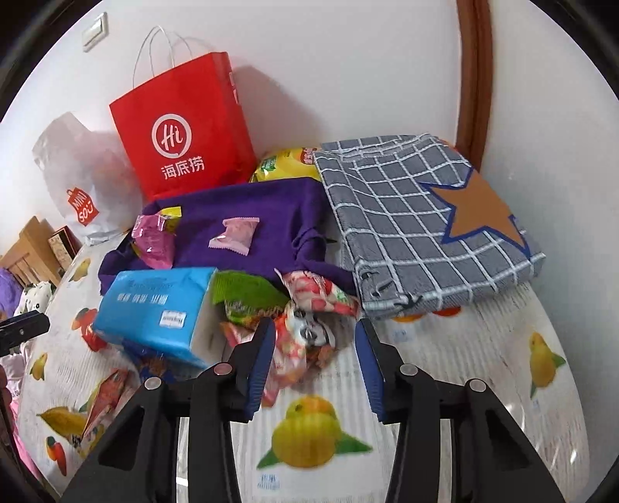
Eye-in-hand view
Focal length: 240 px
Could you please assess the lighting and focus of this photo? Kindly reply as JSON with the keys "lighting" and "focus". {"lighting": "bright", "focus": "mostly sharp"}
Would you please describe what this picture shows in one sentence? A black two-fingered gripper reaches toward a table with a fruit-patterned cover, which holds snack packets, a blue and white package, a purple cloth, a red paper bag, a white plastic bag and a grey checked fabric with a brown star.
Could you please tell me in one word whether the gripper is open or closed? Open
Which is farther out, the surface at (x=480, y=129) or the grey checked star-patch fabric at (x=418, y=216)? surface at (x=480, y=129)
